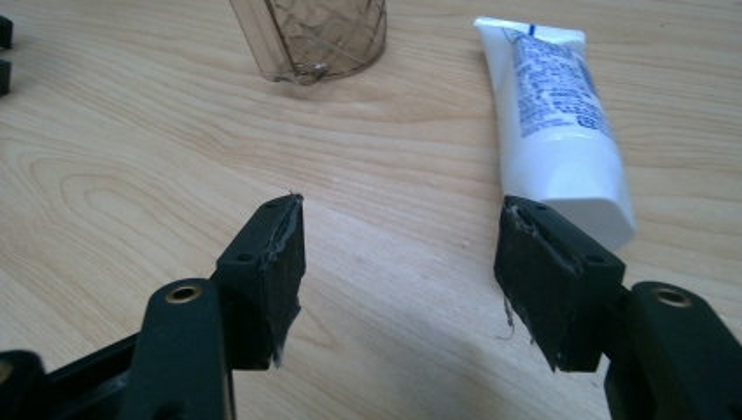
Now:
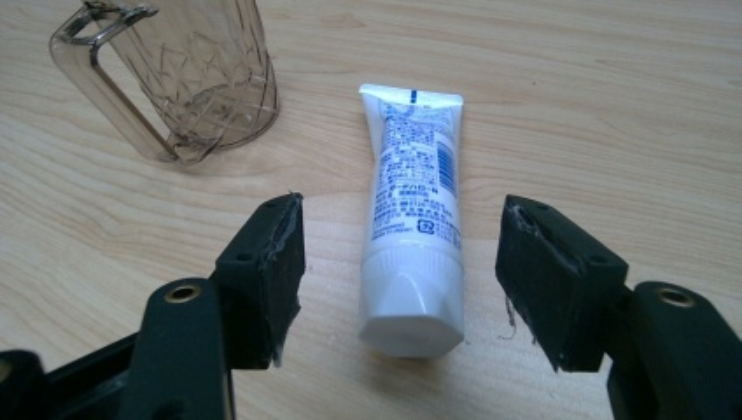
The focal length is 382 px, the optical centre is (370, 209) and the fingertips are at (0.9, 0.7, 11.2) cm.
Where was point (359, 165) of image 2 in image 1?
[475, 95]
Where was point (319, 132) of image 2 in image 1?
[429, 66]
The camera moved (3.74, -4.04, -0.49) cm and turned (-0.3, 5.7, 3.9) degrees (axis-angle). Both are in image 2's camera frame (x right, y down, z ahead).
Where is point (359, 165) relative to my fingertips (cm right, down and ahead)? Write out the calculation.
Same point in image 1: (475, 95)
Lens distortion: small
With the camera's turn undone = (475, 95) rotated by (0.3, -5.7, -3.9) degrees = (427, 90)
Parallax in y = 90 - 165 = -75 px
Pixels from centre = 90 - 209 = -119 px
Depth = (focal length × move down - pixels from centre × move ahead) / parallax = (382 × (-4.04) - (-119) × (-0.49)) / (-75) = (-1543.28 - 58.31) / (-75) = -1601.59 / (-75) = 21.4 cm
Right of the camera = (x - centre x) × depth / focal length = (359 - 370) × 21.4 / 382 = -0.6 cm
Down from the camera = (y - centre y) × depth / focal length = (165 - 209) × 21.4 / 382 = -2.5 cm
From the fingertips = (right, down, depth) - fingertips = (-0.6, -2.5, 21.4) - (0.9, 0.7, 11.2) = (-1.5, -3.2, 10.2) cm
Between the fingers? no
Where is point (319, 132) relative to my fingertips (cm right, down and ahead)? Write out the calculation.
Same point in image 1: (429, 66)
Lens distortion: small
With the camera's turn undone = (429, 66) rotated by (0.3, -5.7, -3.9) degrees = (381, 63)
Parallax in y = 63 - 132 = -69 px
Pixels from centre = 63 - 209 = -146 px
Depth = (focal length × move down - pixels from centre × move ahead) / parallax = (382 × (-4.04) - (-146) × (-0.49)) / (-69) = (-1543.28 - 71.54) / (-69) = -1614.82 / (-69) = 23.4 cm
Right of the camera = (x - centre x) × depth / focal length = (319 - 370) × 23.4 / 382 = -3.1 cm
Down from the camera = (y - centre y) × depth / focal length = (132 - 209) × 23.4 / 382 = -4.7 cm
From the fingertips = (right, down, depth) - fingertips = (-3.1, -4.7, 23.4) - (0.9, 0.7, 11.2) = (-4.0, -5.4, 12.2) cm
Between the fingers? no
